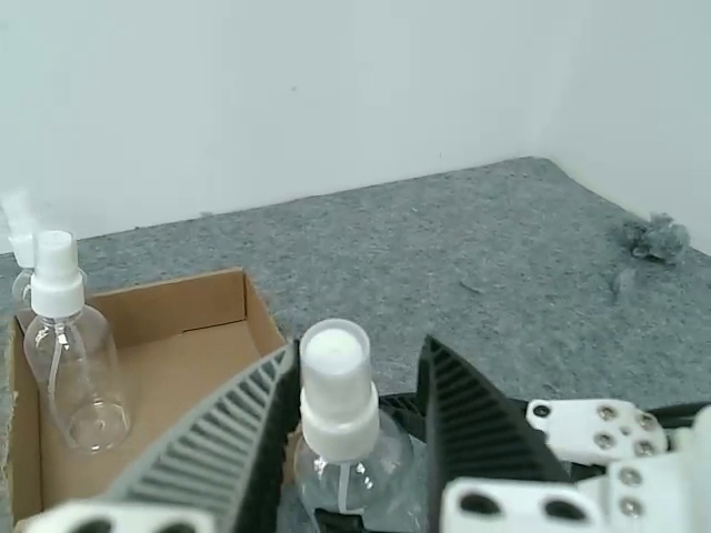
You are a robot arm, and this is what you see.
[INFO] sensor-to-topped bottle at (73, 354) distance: 10.4 inches.
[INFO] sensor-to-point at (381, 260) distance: 20.2 inches.
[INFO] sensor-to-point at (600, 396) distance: 16.0 inches.
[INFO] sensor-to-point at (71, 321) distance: 10.1 inches.
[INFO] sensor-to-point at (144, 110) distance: 17.4 inches.
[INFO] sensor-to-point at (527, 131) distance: 30.2 inches.
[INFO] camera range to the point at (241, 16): 17.5 inches.
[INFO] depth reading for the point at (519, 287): 20.1 inches.
